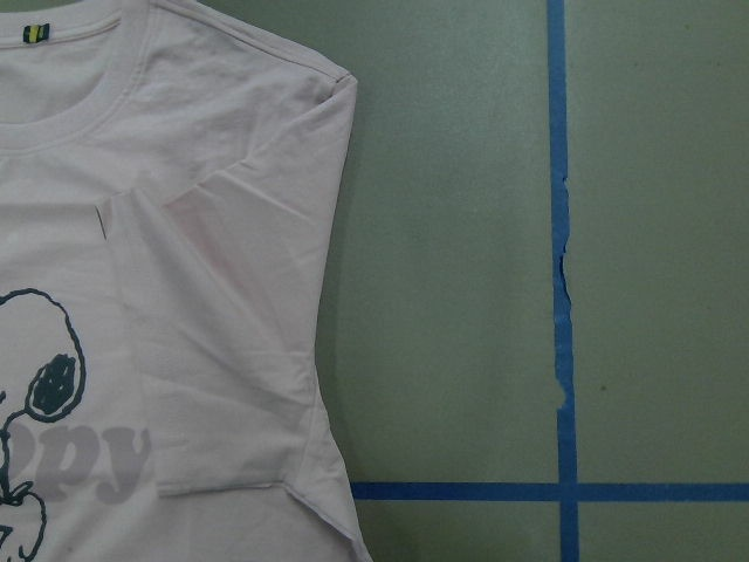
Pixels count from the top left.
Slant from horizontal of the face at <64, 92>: 1 degree
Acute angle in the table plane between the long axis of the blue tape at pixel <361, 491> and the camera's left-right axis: 1 degree
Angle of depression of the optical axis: 84 degrees
